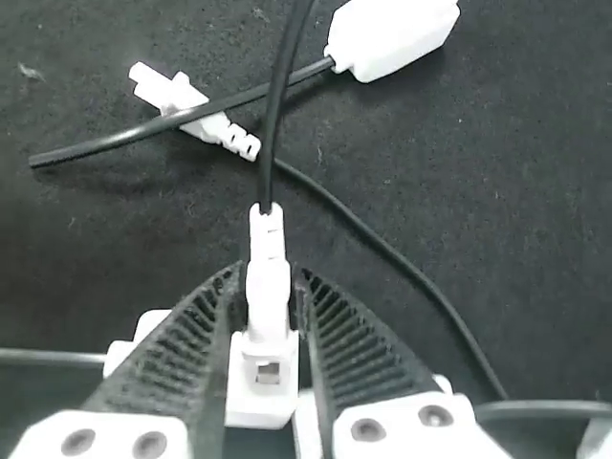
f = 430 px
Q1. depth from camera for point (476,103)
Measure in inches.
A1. 7.4

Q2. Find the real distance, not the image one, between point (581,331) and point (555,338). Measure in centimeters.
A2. 1.1

